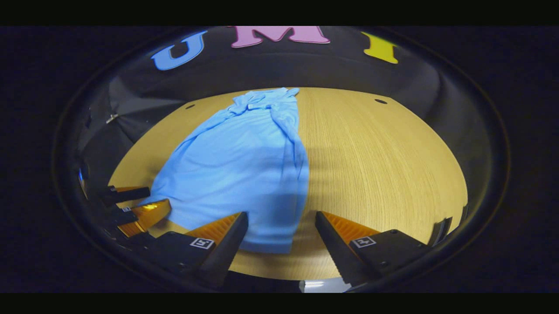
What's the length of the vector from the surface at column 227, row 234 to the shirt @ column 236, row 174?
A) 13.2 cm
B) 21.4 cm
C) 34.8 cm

A

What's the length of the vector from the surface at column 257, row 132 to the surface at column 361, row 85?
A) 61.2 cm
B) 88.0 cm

A

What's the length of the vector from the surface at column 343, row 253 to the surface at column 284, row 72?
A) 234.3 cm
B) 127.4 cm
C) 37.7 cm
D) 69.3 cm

D

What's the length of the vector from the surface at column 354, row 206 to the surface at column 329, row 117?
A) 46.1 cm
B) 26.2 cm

B

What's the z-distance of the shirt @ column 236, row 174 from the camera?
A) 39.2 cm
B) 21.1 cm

B

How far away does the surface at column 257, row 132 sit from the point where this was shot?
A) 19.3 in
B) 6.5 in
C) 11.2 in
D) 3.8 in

C

